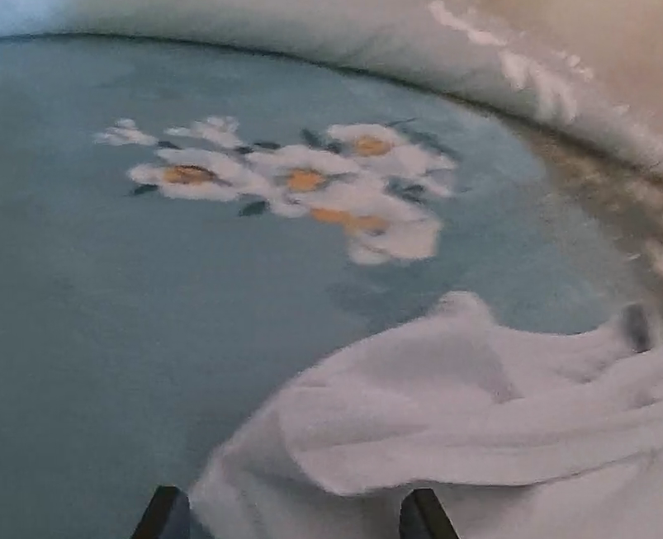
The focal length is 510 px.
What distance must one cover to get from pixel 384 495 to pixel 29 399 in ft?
0.37

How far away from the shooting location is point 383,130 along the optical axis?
0.35 meters

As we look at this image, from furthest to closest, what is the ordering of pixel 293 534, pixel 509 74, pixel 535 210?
pixel 509 74
pixel 535 210
pixel 293 534

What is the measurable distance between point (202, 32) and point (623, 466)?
1.289ft

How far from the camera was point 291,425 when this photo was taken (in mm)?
139

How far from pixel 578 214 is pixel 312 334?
0.31 metres

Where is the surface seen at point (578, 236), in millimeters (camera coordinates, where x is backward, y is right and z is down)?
(-364, 194, -32)

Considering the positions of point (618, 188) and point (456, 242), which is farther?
point (618, 188)

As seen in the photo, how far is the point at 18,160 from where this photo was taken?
0.20 meters

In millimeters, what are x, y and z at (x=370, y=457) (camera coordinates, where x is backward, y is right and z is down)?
(-141, 12, 55)

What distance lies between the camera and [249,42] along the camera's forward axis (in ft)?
1.23

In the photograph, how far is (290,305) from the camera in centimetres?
20.0

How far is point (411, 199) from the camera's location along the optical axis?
29.7 cm

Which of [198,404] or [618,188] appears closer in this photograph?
[198,404]

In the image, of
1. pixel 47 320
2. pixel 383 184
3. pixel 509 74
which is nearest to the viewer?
pixel 47 320

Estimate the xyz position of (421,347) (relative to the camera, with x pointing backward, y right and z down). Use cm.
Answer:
(-18.8, 3.5, 2.9)

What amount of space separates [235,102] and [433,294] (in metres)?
0.18

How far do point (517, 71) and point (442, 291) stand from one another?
1.202 feet

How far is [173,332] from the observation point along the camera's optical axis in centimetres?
17.0

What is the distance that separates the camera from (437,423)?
0.537 feet

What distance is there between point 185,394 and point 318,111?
9.51 inches

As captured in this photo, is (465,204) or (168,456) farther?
(465,204)

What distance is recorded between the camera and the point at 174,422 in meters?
0.14
